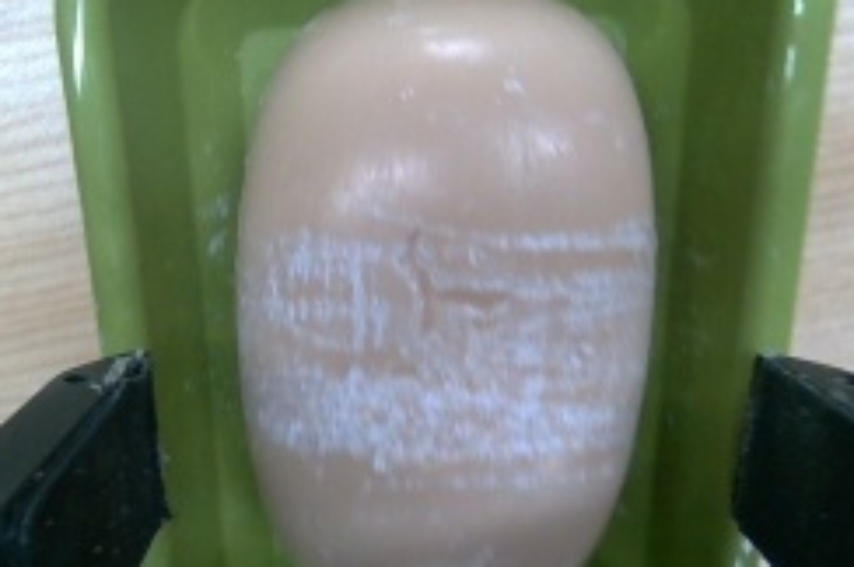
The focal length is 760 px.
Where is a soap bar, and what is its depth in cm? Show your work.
Position in the image: (446, 229)
Edges: (239, 302), (649, 302)
Size in the image = 649 - 239 = 410 px
Physical size ≈ 4.7 cm
Depth = focal length × physical size / size in the image = 760 × 4.7 / 410 = 8.7 cm
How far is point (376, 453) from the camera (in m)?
0.090
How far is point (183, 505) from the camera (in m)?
0.104
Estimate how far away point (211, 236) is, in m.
0.108
